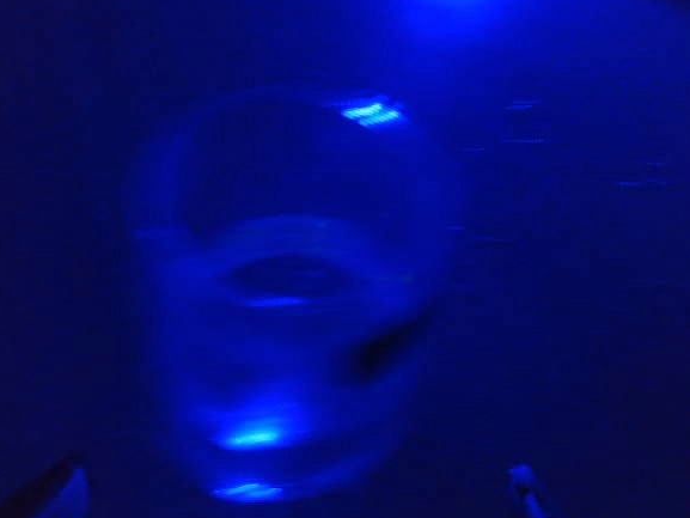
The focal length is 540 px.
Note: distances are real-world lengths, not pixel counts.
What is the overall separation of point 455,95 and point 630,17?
0.834ft

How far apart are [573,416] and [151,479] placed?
236 millimetres

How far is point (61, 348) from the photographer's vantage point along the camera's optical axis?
1.055ft

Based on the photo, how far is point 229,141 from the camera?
0.431m

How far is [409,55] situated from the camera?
0.513 meters

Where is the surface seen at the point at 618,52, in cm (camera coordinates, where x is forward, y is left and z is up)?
(54.0, -27.2, 20.6)

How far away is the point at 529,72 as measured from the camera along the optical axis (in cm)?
51.0

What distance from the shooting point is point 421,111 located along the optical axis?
0.467m

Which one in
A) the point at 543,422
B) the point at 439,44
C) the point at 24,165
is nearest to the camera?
the point at 543,422

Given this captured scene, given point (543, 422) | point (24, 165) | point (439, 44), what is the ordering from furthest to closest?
1. point (439, 44)
2. point (24, 165)
3. point (543, 422)

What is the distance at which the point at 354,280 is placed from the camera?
36.2 centimetres

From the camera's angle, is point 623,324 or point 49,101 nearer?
point 623,324

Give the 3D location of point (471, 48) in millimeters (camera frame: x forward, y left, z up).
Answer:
(527, -123, 204)

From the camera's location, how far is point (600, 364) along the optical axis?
33.6 cm

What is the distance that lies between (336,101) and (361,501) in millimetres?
322

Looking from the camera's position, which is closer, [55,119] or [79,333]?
[79,333]

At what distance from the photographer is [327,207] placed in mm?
397

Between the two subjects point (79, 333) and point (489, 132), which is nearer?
point (79, 333)

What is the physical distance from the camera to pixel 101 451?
0.948 feet

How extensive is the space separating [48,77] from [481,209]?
0.376m

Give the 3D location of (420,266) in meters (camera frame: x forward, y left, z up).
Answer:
(0.372, -0.052, -0.005)

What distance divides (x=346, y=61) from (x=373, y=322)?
10.76 inches

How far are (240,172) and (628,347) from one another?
0.294m
